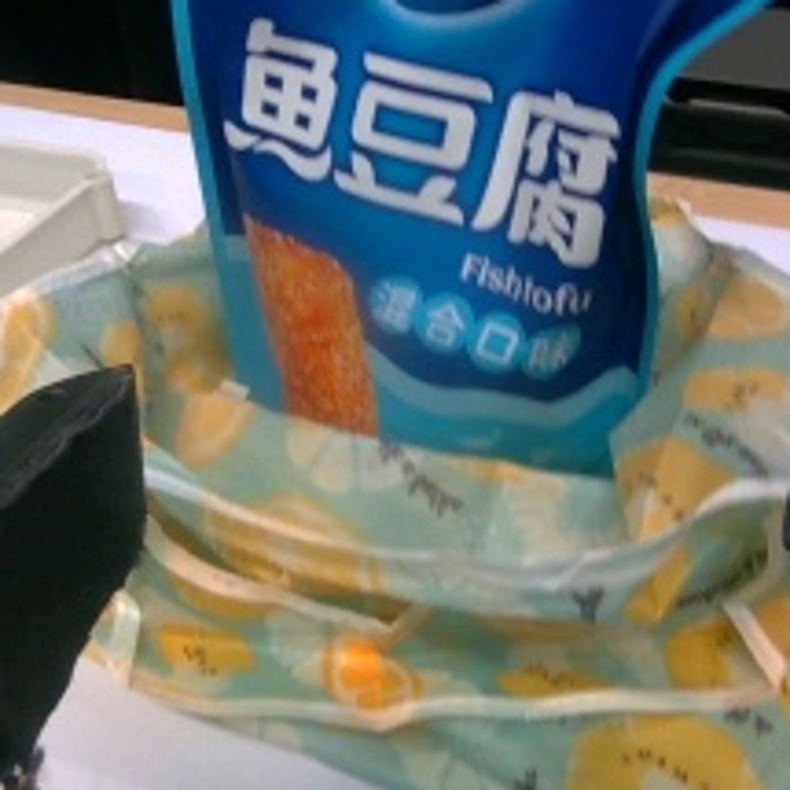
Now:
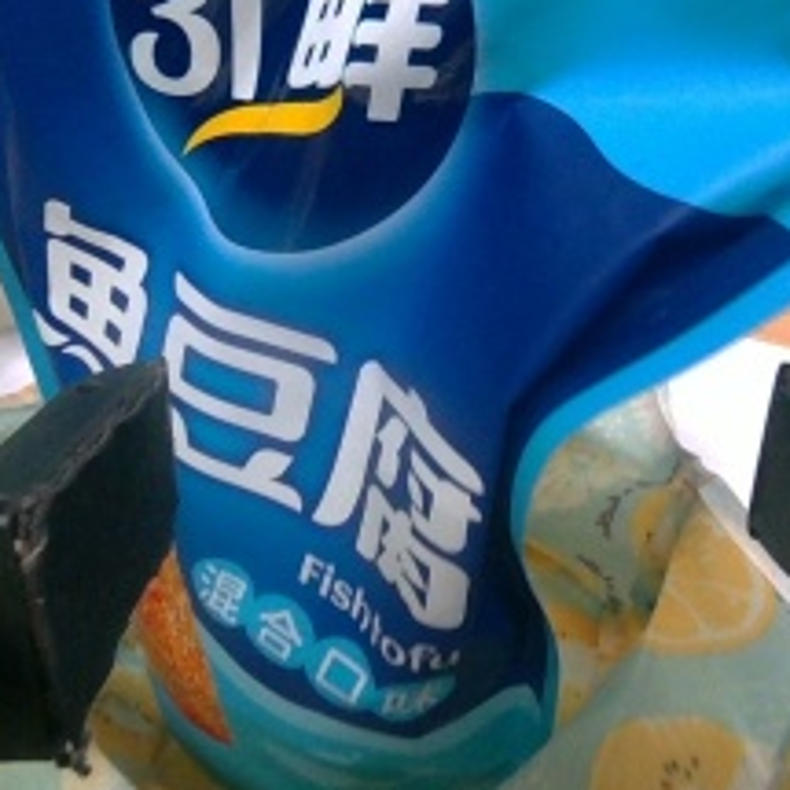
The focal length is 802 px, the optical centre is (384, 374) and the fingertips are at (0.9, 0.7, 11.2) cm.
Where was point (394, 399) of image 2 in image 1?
[541, 108]
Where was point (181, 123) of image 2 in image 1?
out of view
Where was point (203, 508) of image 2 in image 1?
[383, 235]
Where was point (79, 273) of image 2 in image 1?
[271, 81]
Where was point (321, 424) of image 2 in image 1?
[479, 151]
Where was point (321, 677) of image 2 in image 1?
[480, 349]
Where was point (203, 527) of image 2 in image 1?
[383, 250]
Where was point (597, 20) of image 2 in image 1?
out of view
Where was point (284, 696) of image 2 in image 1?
[442, 385]
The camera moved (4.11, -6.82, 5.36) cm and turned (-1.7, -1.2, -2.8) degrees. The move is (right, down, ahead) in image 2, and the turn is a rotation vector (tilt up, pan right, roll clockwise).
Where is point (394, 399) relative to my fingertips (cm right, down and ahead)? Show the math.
In image 1: (541, 108)
Lens distortion: small
Corrected for the turn = (541, 108) rotated by (1.7, 1.2, 2.8) degrees = (574, 89)
Parallax in y = 89 - 399 = -310 px
Pixels from centre = 89 - 374 = -285 px
Depth = (focal length * move down - pixels from centre * move ahead) / parallax = (802 * (-6.82) - (-285) * 5.36) / (-310) = (-5469.64 - (-1527.6)) / (-310) = -3942.04 / (-310) = 12.7 cm
Right of the camera = (x - centre x) * depth / focal length = (394 - 384) * 12.7 / 802 = 0.2 cm
Down from the camera = (y - centre y) * depth / focal length = (399 - 374) * 12.7 / 802 = 0.4 cm
Offset = (right, down, depth) - fingertips = (0.2, 0.4, 12.7) - (0.9, 0.7, 11.2) = (-0.7, -0.3, 1.5) cm
Between the fingers? maybe
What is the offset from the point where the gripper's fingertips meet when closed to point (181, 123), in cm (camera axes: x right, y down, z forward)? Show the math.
In image 1: out of view, so can't triangulate
Estimated depth ~ 13.4 cm
Right of the camera = (x - centre x) * depth / focal length = (181 - 384) * 13.4 / 802 = -3.4 cm
Down from the camera = (y - centre y) * depth / focal length = (123 - 374) * 13.4 / 802 = -4.2 cm
Offset = (right, down, depth) - fingertips = (-3.4, -4.2, 13.4) - (0.9, 0.7, 11.2) = (-4.3, -4.9, 2.2) cm
Between the fingers? no
